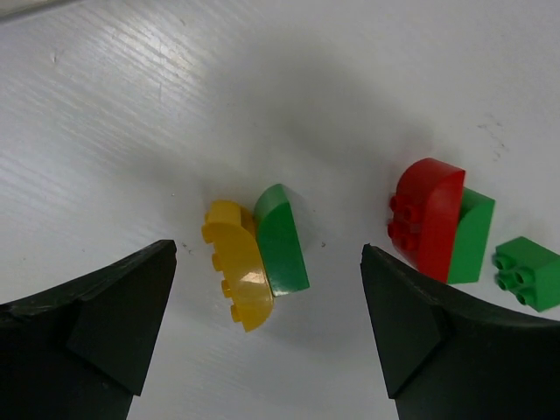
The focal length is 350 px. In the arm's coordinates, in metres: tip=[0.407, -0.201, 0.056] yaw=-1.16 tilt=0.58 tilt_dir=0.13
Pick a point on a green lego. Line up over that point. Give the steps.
Green lego: pixel (276, 234)
Spot straight below the gripper: (262, 240)
Error right in the image ≈ 0.007 m
Error up in the image ≈ 0.003 m
Image right, in the arm's axes = (cos(yaw), sin(yaw)) = (cos(-1.16), sin(-1.16)) = (0.399, -0.917)
Image up, in the arm's axes = (-sin(yaw), cos(yaw)) = (0.917, 0.399)
Move = error right * image right + error up * image up = 0.007 * (0.399, -0.917) + 0.003 * (0.917, 0.399) = (0.006, -0.005) m
Goal = tip + move = (0.407, -0.201) + (0.006, -0.005) = (0.413, -0.206) m
Length of the move = sqrt(0.006^2 + (-0.005)^2) = 0.008 m
Lined up to begin with (within 0.02 m)? 0.008 < 0.02, so yes
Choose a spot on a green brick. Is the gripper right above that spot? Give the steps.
Green brick: pixel (477, 206)
Spot straight below the gripper: (262, 240)
Error right in the image ≈ 0.108 m
Error up in the image ≈ 0.013 m
Image right, in the arm's axes = (cos(yaw), sin(yaw)) = (cos(-1.16), sin(-1.16)) = (0.399, -0.917)
Image up, in the arm's axes = (-sin(yaw), cos(yaw)) = (0.917, 0.399)
Move = error right * image right + error up * image up = 0.108 * (0.399, -0.917) + 0.013 * (0.917, 0.399) = (0.055, -0.094) m
Goal = tip + move = (0.407, -0.201) + (0.055, -0.094) = (0.462, -0.295) m
Length of the move = sqrt(0.055^2 + (-0.094)^2) = 0.109 m
Lined up (within 0.02 m)? 0.109 >= 0.02, so no
